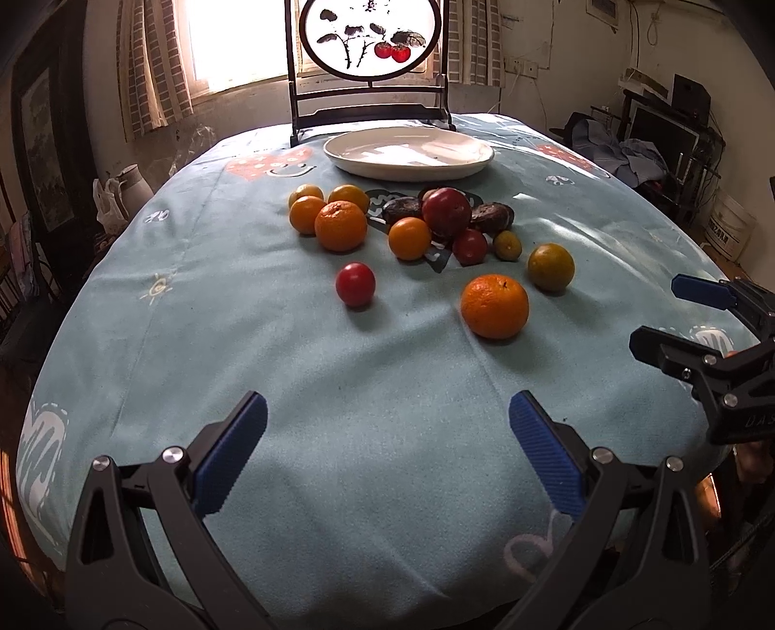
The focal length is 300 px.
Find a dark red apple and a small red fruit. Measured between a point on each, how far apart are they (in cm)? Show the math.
Dark red apple: at (446, 212), depth ≈ 21.7 cm
Small red fruit: at (356, 284), depth ≈ 19.5 cm
Difference across the image ≈ 8.7 cm
Depth difference = 21.7 − 19.5 = 2.2 cm
Distance = √(difference across the image² + depth difference²) = √(8.7² + 2.2²) = 9.0 cm
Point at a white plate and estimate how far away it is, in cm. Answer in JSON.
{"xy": [410, 167], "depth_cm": 31.0}
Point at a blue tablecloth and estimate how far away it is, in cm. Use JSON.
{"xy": [338, 412], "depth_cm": 14.8}
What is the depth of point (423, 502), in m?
0.109
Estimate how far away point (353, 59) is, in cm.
48.0
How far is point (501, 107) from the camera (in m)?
1.081
